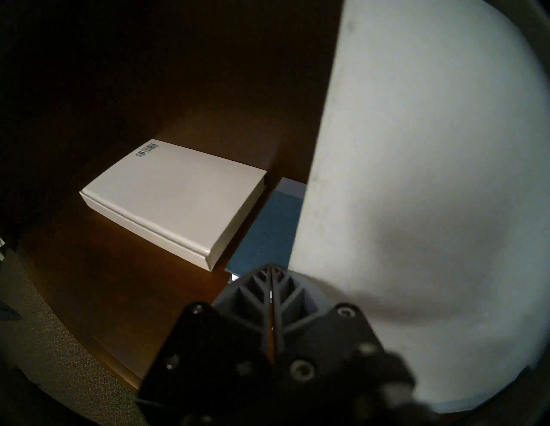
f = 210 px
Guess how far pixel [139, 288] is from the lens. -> 21.7 centimetres
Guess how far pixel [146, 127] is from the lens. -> 34.7 centimetres
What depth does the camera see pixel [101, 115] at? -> 34.4 centimetres
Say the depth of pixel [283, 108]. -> 23.2 centimetres
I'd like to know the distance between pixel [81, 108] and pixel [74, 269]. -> 28.4 centimetres
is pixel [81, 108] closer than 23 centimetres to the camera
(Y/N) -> N
